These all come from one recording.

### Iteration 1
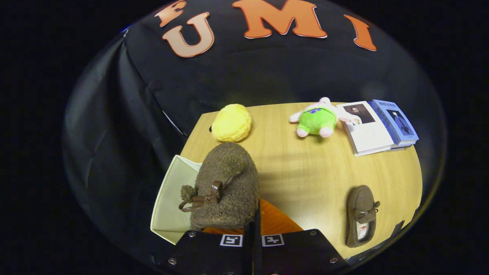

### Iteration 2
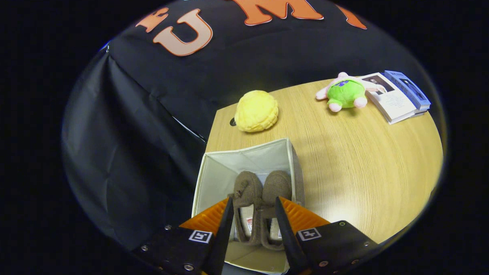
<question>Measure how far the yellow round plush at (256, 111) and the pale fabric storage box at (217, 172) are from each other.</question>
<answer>About 23.6 centimetres</answer>
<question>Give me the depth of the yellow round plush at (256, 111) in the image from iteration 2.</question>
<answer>About 39.3 centimetres</answer>
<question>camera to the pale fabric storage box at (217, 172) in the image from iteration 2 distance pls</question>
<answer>About 26.9 centimetres</answer>
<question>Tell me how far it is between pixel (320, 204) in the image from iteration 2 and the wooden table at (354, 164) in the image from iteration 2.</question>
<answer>About 15.1 centimetres</answer>
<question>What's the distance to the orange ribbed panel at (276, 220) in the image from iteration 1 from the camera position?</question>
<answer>About 8.4 centimetres</answer>
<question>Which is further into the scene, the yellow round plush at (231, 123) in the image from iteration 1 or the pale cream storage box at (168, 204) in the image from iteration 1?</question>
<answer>The yellow round plush</answer>
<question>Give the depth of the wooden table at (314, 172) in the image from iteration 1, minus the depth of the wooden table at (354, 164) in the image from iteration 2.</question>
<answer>9.4 centimetres</answer>
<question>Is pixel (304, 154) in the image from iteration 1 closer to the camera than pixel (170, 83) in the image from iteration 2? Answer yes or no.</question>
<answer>Yes</answer>
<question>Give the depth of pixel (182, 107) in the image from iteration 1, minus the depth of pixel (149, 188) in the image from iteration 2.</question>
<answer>34.0 centimetres</answer>
